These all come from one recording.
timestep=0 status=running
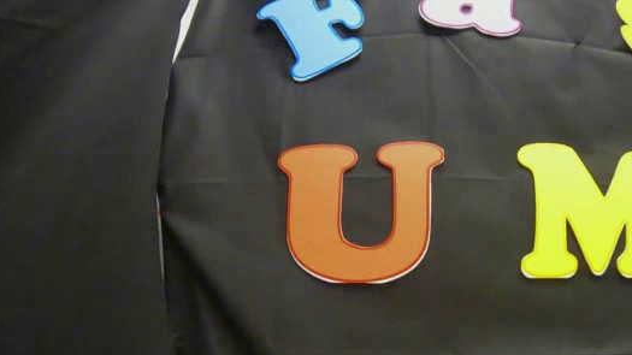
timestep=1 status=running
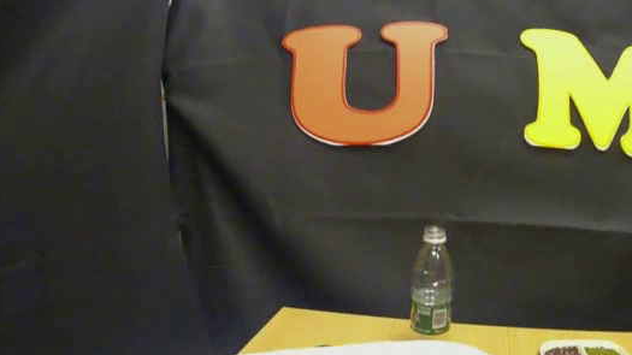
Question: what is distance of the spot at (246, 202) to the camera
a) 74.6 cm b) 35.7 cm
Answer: a)

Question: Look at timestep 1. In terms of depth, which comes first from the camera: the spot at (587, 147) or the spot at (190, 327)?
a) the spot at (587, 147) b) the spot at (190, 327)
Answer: a)

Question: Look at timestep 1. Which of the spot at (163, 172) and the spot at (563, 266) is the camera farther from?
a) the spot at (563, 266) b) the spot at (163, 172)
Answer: b)

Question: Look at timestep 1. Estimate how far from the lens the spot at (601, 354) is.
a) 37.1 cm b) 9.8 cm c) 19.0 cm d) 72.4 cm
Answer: a)

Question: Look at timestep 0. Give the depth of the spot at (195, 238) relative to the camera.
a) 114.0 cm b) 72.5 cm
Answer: b)

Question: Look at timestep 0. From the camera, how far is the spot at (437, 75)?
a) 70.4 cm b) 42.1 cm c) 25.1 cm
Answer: a)

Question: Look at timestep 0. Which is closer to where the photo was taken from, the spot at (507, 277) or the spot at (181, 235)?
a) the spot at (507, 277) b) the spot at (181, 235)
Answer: a)

